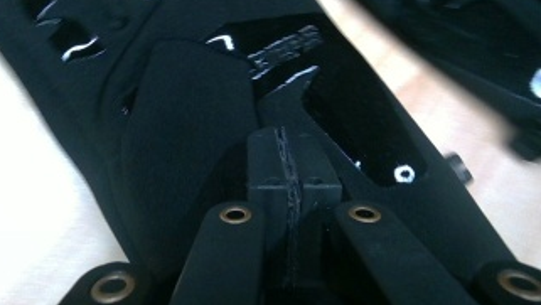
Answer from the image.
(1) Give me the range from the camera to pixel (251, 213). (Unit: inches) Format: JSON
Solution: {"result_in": 3.0}
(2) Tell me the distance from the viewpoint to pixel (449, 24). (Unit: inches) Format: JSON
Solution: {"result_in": 5.5}
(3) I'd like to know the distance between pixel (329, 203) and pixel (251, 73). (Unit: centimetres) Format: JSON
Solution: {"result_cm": 5.6}
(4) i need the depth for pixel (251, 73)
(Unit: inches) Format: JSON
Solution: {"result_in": 4.7}
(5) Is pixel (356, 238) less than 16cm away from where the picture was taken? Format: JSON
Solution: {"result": true}
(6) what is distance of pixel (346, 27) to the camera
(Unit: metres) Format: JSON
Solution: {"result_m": 0.142}
